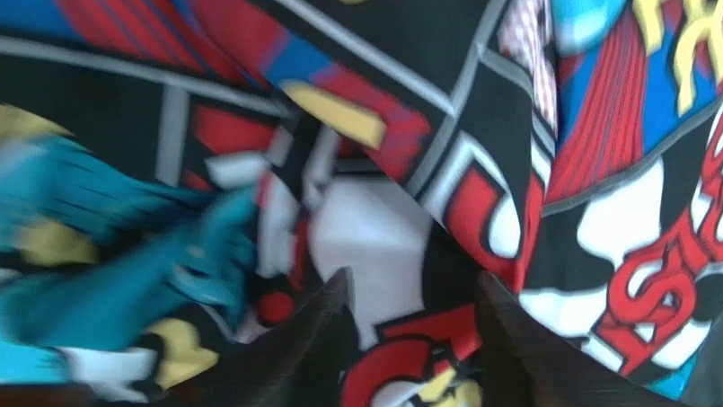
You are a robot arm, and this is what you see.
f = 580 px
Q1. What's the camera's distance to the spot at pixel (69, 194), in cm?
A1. The spot at pixel (69, 194) sits about 15.4cm away.

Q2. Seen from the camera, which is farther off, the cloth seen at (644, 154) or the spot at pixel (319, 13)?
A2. The cloth seen at (644, 154) is farther.

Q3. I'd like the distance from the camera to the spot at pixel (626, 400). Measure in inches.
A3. It's about 2.8in away.

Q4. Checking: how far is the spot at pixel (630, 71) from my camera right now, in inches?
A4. Somewhere near 6.4in.

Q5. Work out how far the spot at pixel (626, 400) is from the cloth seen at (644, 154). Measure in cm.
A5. Somewhere around 13.2cm.

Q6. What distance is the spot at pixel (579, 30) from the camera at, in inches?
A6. The spot at pixel (579, 30) sits about 6.1in away.

